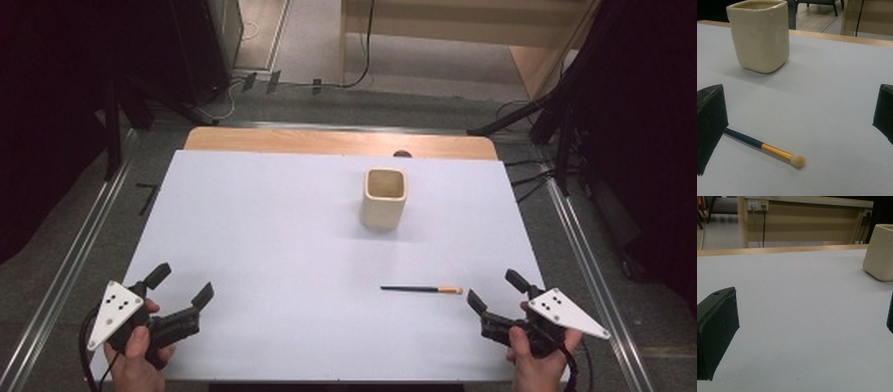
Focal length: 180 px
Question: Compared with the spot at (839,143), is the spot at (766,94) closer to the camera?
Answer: No

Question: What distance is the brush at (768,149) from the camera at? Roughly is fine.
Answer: About 0.19m

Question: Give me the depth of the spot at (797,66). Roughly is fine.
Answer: About 0.34m

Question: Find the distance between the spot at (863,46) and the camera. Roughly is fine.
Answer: About 0.41m

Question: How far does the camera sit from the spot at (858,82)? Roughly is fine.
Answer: About 0.29m

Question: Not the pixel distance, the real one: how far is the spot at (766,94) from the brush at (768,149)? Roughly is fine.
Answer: About 0.11m

